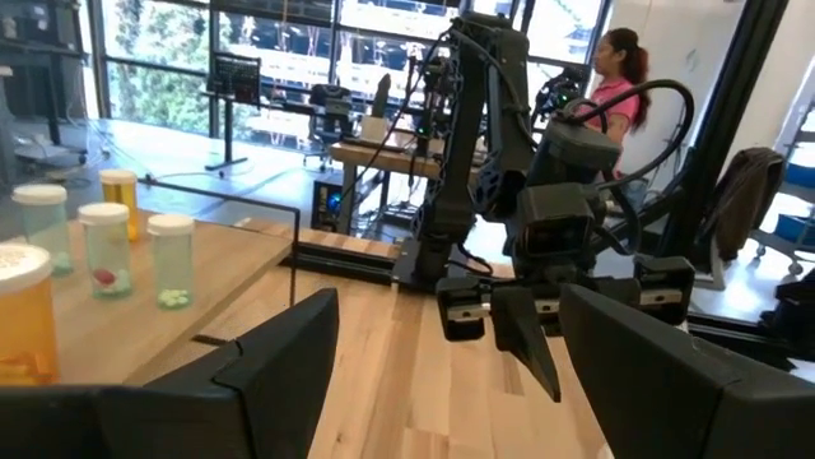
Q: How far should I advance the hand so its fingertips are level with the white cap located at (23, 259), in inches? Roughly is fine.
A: approximately 3 in
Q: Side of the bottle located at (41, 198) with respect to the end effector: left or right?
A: left
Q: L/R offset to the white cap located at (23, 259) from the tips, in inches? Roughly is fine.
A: left: 7 in
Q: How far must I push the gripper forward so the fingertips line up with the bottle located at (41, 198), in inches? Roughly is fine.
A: approximately 7 in
